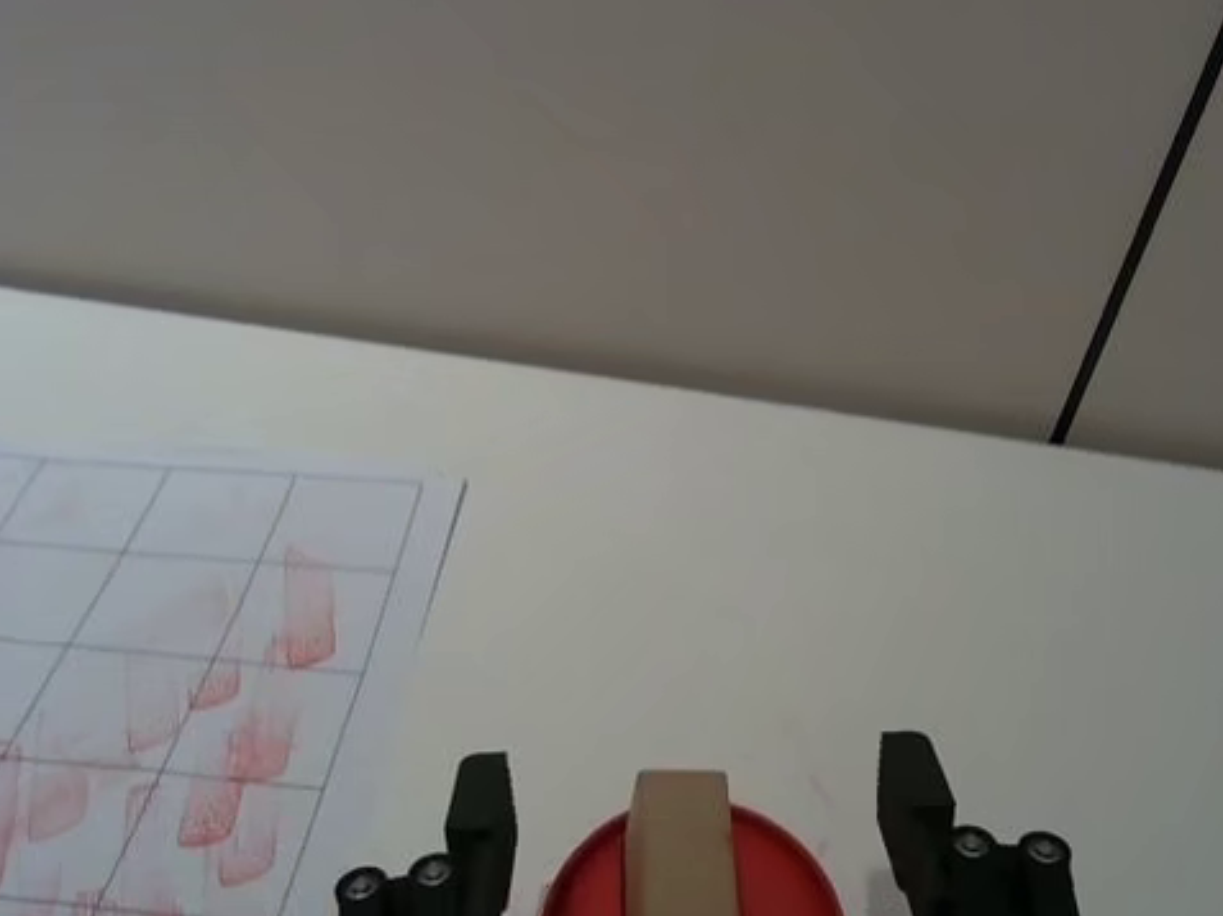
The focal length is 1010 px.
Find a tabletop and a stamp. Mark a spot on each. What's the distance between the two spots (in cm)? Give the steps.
Tabletop: pixel (1083, 624), depth ≈ 27.6 cm
Stamp: pixel (678, 873), depth ≈ 18.5 cm
Offset in the image plane ≈ 11.8 cm
Depth offset = 27.6 - 18.5 = 9.1 cm
Total distance = sqrt(offset in the image plane^2 + depth offset^2) = sqrt(11.8^2 + 9.1^2) = 14.9 cm
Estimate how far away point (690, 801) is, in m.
0.19
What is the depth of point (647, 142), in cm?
27.8
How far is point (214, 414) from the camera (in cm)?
31.7
